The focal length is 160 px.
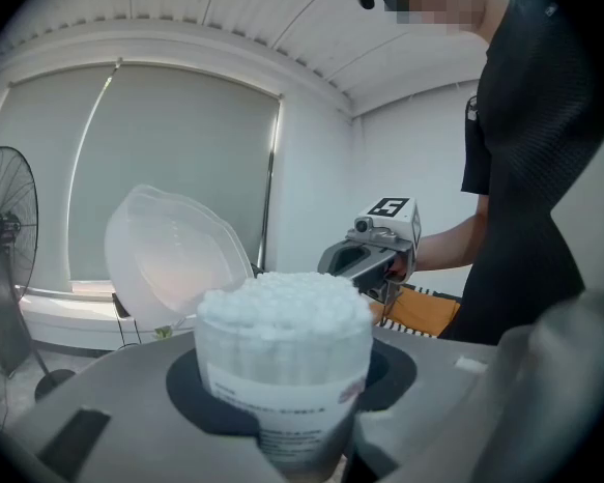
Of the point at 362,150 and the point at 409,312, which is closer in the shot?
the point at 409,312

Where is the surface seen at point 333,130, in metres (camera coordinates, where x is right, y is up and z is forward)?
(0.395, 1.371, 1.673)

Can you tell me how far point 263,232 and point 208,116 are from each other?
124.9 cm

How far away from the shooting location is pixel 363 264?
18.2cm

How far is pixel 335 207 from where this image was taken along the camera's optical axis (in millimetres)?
1787

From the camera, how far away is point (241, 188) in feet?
4.49

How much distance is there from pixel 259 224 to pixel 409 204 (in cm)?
146.0

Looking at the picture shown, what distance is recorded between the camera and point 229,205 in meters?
1.32

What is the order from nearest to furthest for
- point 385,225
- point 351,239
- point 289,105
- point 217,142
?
point 385,225
point 351,239
point 217,142
point 289,105

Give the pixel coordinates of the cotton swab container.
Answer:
(284, 357)

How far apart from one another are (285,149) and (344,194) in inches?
35.63

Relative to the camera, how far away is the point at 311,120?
1.47m

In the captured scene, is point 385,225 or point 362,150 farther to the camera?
point 362,150

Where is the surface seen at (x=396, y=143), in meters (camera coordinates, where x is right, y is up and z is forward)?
(1.129, 1.152, 1.527)

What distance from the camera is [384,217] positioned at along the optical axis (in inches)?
8.35

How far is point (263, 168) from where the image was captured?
1474 mm

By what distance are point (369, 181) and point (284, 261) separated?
1.43 meters

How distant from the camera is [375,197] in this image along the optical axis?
1762mm
